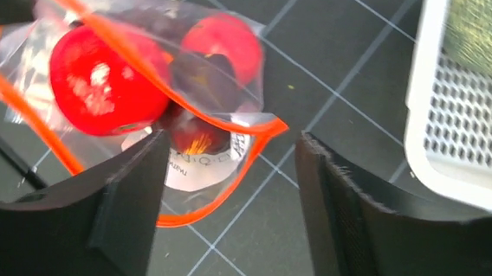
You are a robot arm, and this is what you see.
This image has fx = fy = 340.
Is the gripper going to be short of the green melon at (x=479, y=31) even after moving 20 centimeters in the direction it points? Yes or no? no
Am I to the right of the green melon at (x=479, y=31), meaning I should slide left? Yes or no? no
